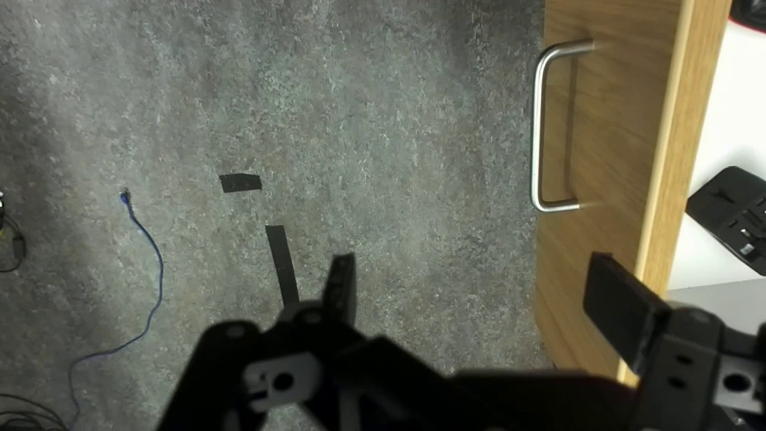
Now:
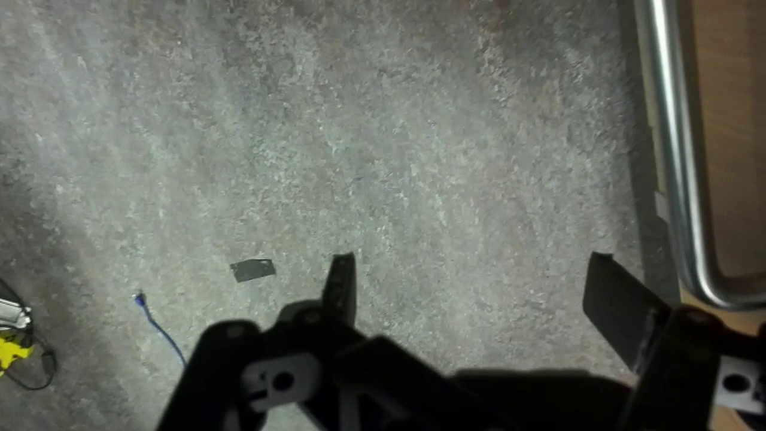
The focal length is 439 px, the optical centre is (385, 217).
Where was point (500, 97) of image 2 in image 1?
[480, 67]
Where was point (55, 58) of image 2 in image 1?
out of view
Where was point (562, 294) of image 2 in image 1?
[496, 233]
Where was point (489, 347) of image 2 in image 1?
[433, 270]
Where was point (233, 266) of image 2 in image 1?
[222, 177]
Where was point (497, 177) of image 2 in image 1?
[464, 132]
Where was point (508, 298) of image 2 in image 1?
[454, 231]
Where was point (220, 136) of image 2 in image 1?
[229, 55]
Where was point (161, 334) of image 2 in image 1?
[141, 232]
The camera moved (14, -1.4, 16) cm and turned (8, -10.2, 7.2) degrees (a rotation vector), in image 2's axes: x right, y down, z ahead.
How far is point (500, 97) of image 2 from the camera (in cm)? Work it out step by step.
In image 1: (480, 67)
Lens distortion: small
Corrected for the turn = (480, 67) rotated by (-8, 10.2, -7.2) degrees = (544, 111)
Disparity in x = 544 - 500 = 44 px
Pixels from centre = 544 - 385 = 159 px
Depth = (focal length * move right - pixels from centre * move ahead) / disparity = (439 * 14 - 159 * 16) / 44 = (6146 - 2544) / 44 = 3602 / 44 = 81.9 cm
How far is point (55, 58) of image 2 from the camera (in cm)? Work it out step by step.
In image 1: out of view, so can't triangulate
Depth by eye: about 85.3 cm
